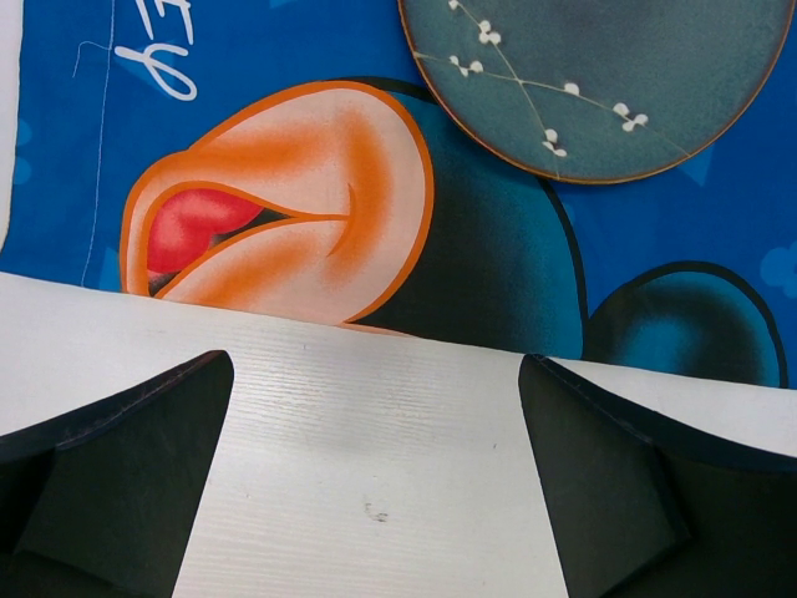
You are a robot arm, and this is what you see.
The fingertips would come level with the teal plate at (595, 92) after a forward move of 186 millimeters.
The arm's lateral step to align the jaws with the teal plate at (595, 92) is 119 millimeters right.
